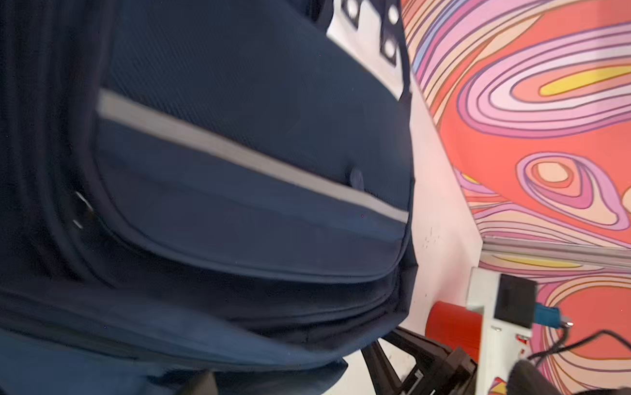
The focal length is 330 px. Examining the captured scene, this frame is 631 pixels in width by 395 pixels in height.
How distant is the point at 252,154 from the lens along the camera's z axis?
0.17m

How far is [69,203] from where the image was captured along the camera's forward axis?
0.12 m

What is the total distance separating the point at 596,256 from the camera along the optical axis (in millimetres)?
707

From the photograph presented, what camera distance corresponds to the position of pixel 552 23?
16.69 inches

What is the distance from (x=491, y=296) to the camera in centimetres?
21.9

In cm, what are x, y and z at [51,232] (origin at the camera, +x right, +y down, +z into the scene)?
(-8.9, 1.1, 12.1)

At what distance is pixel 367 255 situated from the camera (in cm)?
24.5

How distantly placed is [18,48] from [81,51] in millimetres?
17

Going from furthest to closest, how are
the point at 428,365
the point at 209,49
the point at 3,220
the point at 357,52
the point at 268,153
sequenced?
the point at 357,52 → the point at 428,365 → the point at 268,153 → the point at 209,49 → the point at 3,220

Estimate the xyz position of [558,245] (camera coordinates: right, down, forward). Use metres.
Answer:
(0.618, 0.115, 0.760)

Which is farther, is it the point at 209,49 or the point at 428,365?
the point at 428,365

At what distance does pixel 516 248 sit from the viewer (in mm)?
824

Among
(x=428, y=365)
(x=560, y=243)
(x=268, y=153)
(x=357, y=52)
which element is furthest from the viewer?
(x=560, y=243)

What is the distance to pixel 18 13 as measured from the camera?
0.395 feet

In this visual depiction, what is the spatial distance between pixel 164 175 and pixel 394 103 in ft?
0.73

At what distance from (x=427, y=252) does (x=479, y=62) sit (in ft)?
1.05

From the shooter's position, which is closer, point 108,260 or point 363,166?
point 108,260

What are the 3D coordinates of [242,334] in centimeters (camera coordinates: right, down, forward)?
(-3.0, 5.5, 14.3)

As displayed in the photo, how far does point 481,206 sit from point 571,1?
47.3 cm

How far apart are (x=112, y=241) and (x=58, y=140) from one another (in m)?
0.04

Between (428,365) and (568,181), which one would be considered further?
(568,181)

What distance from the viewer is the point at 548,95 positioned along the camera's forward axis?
0.50m

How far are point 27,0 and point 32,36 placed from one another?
0.01 m
